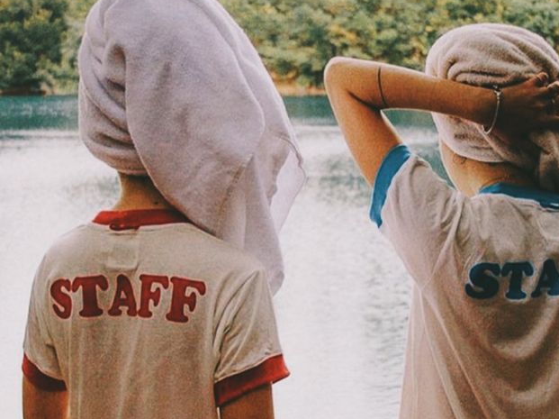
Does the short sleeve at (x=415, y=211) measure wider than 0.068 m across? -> yes
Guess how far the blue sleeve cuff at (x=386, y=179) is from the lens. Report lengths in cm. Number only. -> 261.3
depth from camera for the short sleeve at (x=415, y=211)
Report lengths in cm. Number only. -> 259.4
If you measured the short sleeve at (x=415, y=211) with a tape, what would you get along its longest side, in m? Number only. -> 0.214
